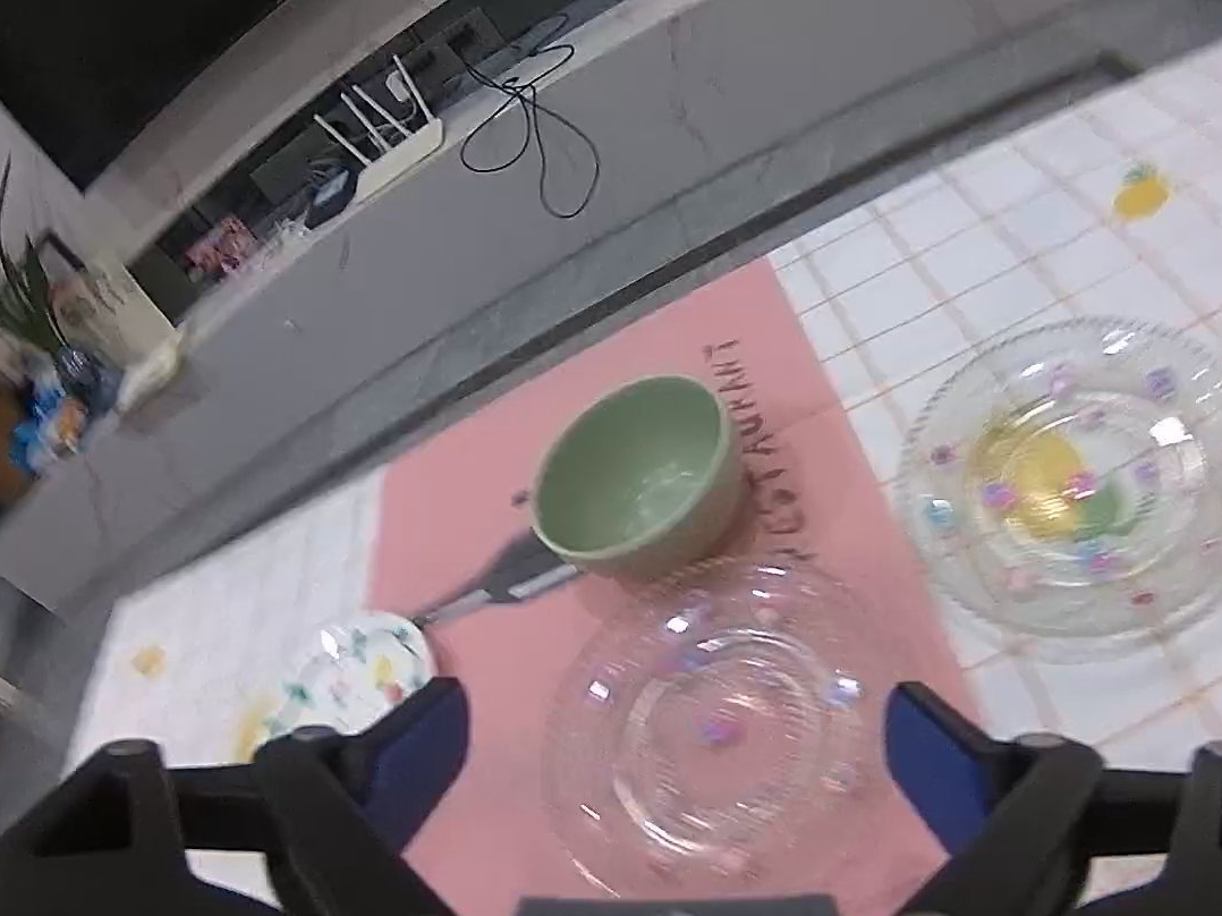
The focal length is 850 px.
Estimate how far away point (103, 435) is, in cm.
154.7
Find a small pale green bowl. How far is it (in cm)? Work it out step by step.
Pixel: (638, 488)
Endpoints: (567, 560), (722, 404)
Apparent span = √((722 − 567)² + (560 − 404)²) = 220 px
Physical span ≈ 9.5 cm
Distance from the camera = focal length × physical span / apparent span = 850 × 9.5 / 220 = 36.7 cm
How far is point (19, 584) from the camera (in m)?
1.82
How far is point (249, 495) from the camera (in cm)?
159.5
